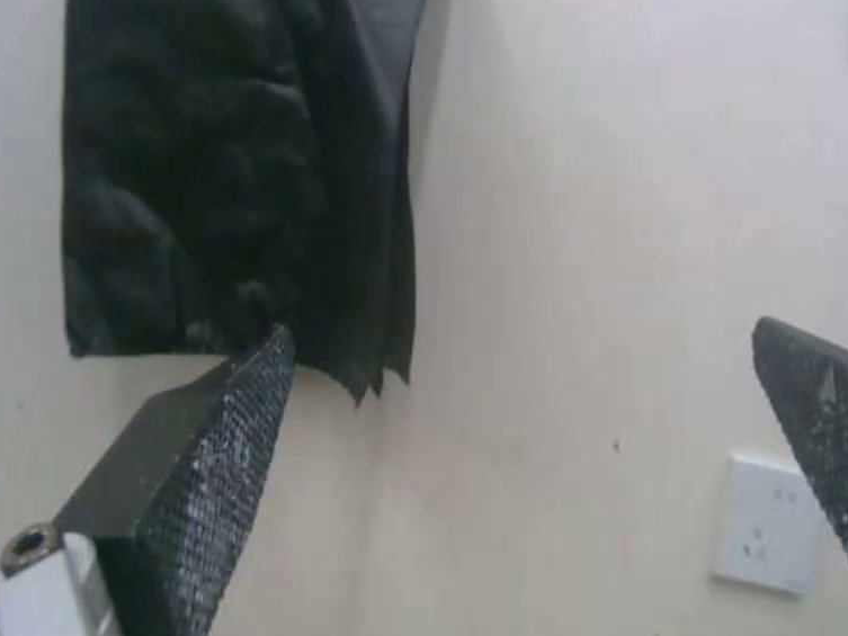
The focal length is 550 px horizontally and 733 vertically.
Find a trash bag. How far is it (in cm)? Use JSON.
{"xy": [238, 53], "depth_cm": 41.4}
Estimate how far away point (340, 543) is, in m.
0.535
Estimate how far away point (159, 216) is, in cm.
42.5
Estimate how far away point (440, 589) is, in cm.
53.9
